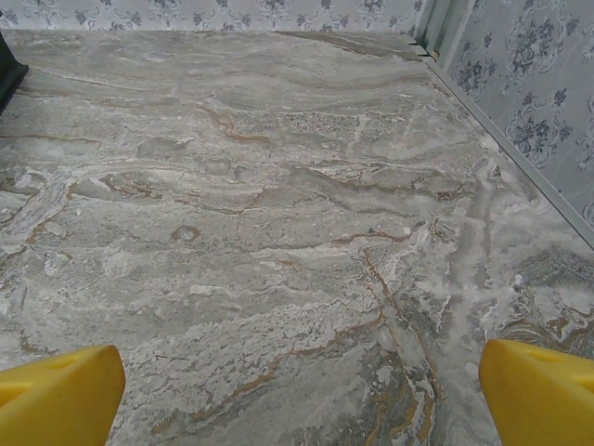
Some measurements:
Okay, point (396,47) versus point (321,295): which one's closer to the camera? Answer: Point (321,295).
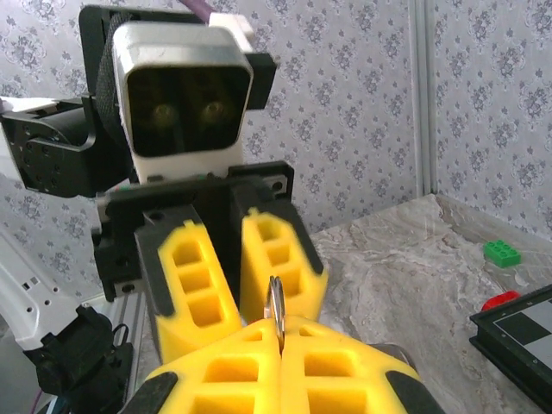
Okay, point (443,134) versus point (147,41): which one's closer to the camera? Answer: Point (147,41).
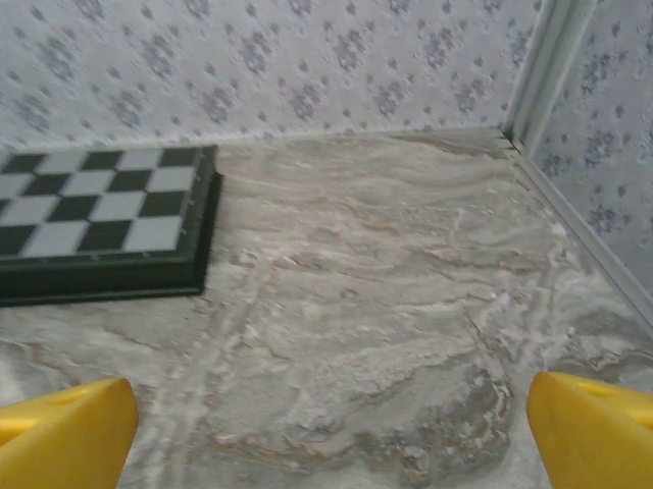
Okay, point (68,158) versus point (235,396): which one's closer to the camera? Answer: Point (235,396).
